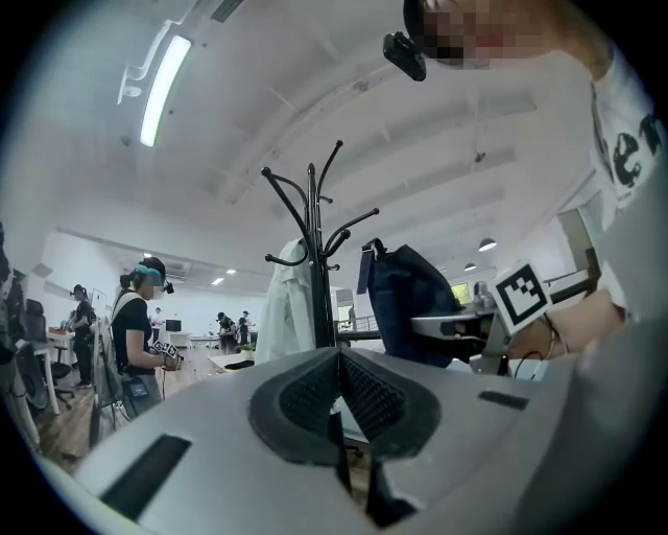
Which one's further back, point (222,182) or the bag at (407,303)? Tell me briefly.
point (222,182)

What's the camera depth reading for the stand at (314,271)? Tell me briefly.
0.41m.

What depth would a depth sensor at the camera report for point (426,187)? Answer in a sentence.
Point (426,187) sits about 2.99m away.

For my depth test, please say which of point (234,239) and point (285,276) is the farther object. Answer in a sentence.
It's point (234,239).

